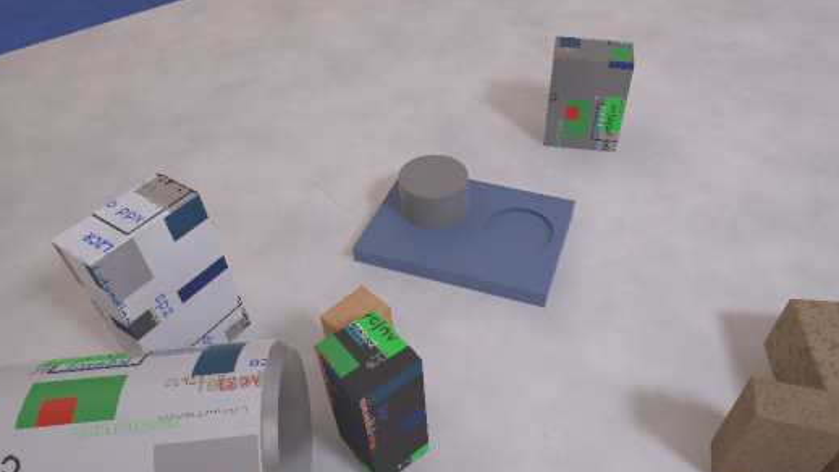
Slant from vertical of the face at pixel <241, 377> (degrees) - 86°
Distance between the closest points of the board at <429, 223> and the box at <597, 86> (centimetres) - 7 cm
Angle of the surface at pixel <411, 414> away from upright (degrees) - 0°
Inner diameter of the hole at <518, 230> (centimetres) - 4 cm
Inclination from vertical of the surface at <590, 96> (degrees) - 0°
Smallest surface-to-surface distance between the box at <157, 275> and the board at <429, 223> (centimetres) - 7 cm
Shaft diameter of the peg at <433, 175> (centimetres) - 4 cm
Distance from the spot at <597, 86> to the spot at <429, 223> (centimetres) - 15 cm
